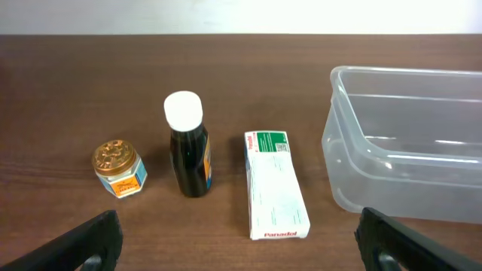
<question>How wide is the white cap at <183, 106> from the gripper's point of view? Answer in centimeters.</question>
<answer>The white cap at <183, 106>: about 2.9 centimeters.</answer>
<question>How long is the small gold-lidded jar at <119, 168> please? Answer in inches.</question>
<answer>2.3 inches or so.</answer>
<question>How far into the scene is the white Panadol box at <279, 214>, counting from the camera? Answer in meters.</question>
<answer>Its depth is about 0.220 meters.</answer>
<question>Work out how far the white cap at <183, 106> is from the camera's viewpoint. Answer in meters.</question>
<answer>About 0.197 meters.</answer>
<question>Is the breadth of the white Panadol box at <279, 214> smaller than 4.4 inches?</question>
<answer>yep</answer>
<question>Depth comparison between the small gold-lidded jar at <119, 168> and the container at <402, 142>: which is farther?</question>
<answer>The container sits farther back.</answer>
